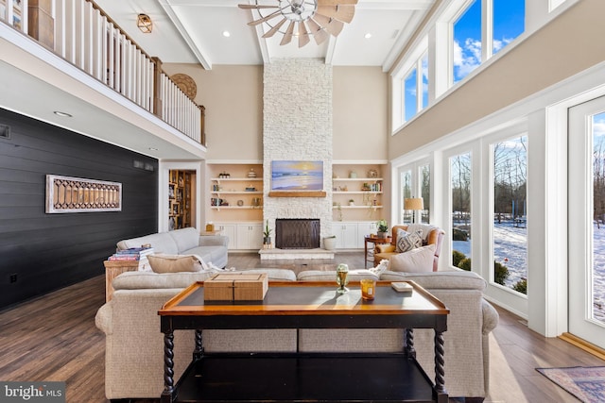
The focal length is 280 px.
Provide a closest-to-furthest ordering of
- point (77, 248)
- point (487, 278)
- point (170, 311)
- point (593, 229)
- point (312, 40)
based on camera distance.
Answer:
1. point (170, 311)
2. point (593, 229)
3. point (487, 278)
4. point (77, 248)
5. point (312, 40)

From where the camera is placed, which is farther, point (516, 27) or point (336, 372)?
point (516, 27)

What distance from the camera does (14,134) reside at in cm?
348

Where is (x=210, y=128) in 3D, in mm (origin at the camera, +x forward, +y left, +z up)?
(7277, 2386, 1884)

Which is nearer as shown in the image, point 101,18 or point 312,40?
point 101,18

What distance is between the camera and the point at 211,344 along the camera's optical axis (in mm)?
1811

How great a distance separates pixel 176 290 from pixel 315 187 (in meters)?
5.44

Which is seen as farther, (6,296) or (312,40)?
(312,40)

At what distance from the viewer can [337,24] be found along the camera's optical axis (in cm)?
384

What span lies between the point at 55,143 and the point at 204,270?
3.72 meters

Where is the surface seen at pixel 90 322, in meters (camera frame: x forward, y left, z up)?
(3.03, 2.28, -1.30)

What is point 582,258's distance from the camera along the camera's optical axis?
2.55 m

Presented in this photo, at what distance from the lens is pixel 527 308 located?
3.07 meters

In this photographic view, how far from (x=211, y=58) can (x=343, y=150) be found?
4.05 meters

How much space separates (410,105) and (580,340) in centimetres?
523

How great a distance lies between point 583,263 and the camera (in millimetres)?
2543

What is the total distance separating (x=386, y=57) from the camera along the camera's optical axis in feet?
22.5

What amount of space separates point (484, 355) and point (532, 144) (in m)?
2.22

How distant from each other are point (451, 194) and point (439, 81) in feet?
6.32

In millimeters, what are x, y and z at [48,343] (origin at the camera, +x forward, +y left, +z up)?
(2578, 2328, -1300)

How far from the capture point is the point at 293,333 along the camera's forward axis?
1801 mm

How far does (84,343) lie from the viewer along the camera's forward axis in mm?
2588

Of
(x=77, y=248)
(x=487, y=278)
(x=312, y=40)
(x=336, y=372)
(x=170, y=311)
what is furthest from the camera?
(x=312, y=40)
